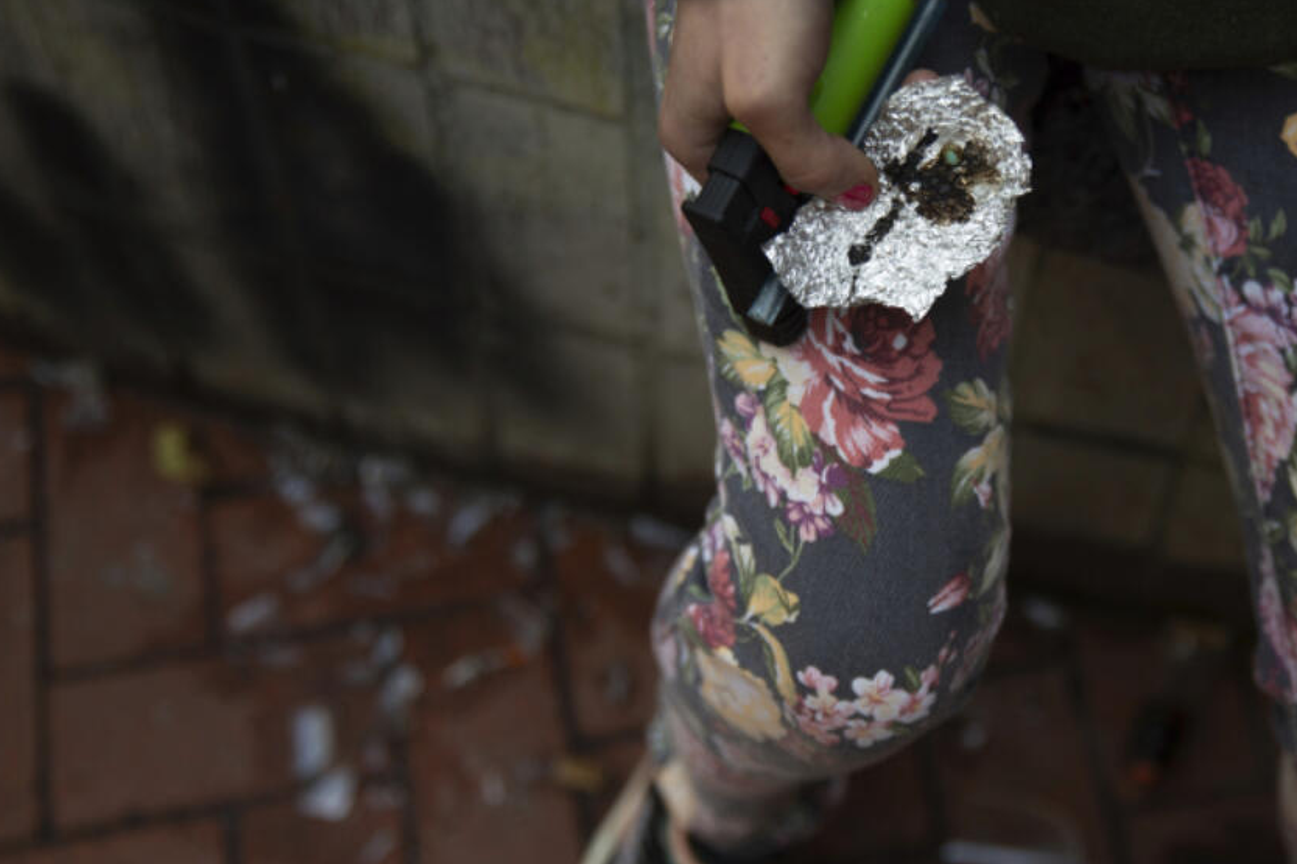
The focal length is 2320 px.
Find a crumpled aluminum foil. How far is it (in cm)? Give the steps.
Position in the image: (913, 206)
Opposite edges: (805, 307), (1006, 115)
Span in the image = sqrt((1006 - 805)^2 + (307 - 115)^2) = 278 px
Actual span ≈ 11.3 cm
Depth = focal length * actual span / span in the image = 2320 * 11.3 / 278 = 94.3 cm
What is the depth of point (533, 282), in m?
1.337
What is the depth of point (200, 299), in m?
1.442
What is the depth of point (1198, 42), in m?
0.944
